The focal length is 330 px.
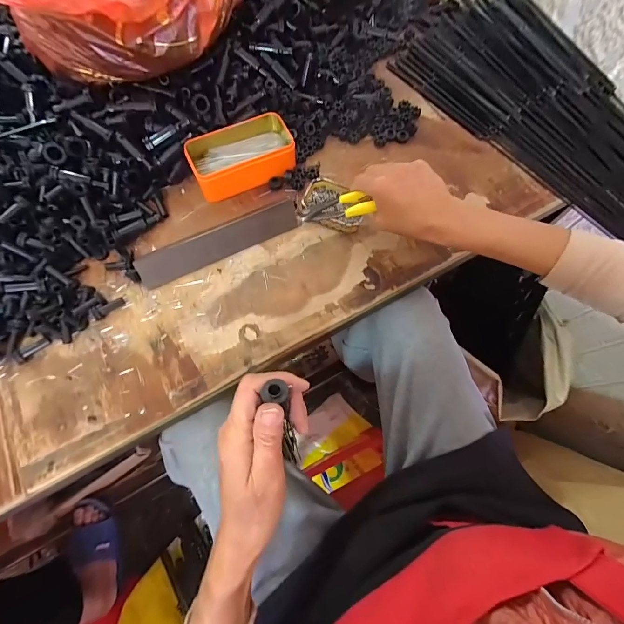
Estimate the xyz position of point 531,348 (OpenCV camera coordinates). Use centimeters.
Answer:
(55.4, 9.2, 83.9)

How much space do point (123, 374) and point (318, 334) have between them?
9.28 inches

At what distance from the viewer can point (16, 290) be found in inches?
15.11

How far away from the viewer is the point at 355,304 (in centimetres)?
42.3

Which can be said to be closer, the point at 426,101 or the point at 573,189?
the point at 573,189

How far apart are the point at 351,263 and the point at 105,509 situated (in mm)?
878

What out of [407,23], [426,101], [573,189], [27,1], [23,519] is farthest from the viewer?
[23,519]

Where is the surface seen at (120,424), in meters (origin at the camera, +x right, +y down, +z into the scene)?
(-0.215, 0.126, 0.373)

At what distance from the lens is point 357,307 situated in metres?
0.422

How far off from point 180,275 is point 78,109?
0.263 meters

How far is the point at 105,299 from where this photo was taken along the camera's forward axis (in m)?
0.418

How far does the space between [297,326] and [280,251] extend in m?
0.110

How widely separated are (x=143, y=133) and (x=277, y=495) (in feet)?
1.531

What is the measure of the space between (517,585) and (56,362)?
1.591 ft

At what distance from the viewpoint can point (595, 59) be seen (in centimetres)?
47.5

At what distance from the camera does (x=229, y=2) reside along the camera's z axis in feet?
1.504

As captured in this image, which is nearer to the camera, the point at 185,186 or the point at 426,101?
the point at 185,186

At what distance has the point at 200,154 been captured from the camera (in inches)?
18.94

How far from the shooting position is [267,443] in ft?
0.767

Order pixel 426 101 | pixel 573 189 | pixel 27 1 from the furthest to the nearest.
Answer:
pixel 426 101 → pixel 573 189 → pixel 27 1

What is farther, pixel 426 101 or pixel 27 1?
pixel 426 101

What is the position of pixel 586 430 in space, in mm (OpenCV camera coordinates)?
(671, 291, 810)

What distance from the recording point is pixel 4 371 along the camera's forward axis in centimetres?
38.7
